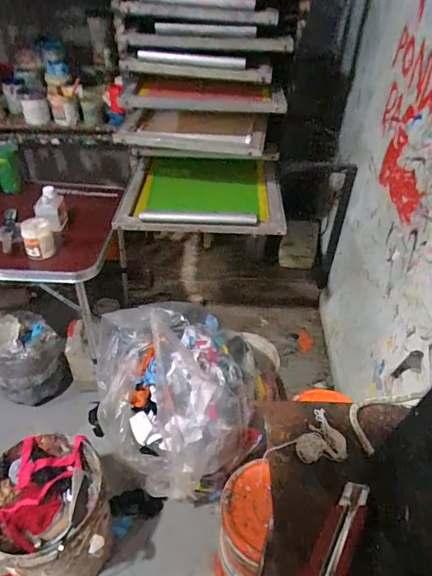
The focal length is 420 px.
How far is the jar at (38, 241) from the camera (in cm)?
122.6
